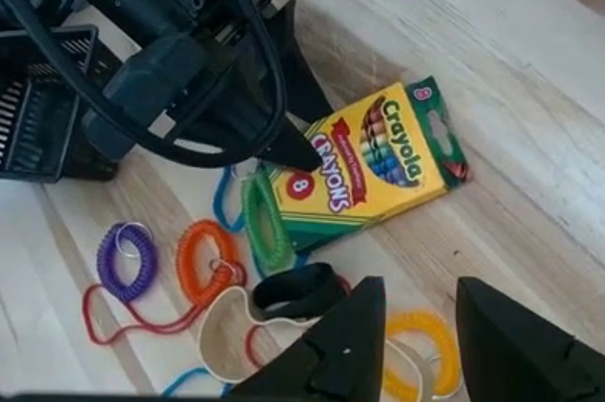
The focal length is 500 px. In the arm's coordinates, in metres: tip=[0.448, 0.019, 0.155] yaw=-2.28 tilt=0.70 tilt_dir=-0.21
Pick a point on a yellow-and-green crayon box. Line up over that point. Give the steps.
Yellow-and-green crayon box: pixel (384, 141)
Where the gripper would land: (514, 318)
Offset right in the picture ~ -0.064 m
Offset up in the picture ~ 0.099 m
Picture right, in the arm's axes = (cos(yaw), sin(yaw)) = (cos(-2.28), sin(-2.28)) = (-0.651, -0.759)
Picture up, in the arm's axes = (-sin(yaw), cos(yaw)) = (0.759, -0.651)
Move = offset right * picture right + offset up * picture up = -0.064 * (-0.651, -0.759) + 0.099 * (0.759, -0.651) = (0.117, -0.016) m
New position = tip + move = (0.448, 0.019) + (0.117, -0.016) = (0.565, 0.003) m
Length of the move = sqrt(0.117**2 + (-0.016)**2) = 0.118 m
Lined up already (within 0.02 m)? 0.118 >= 0.02, so no
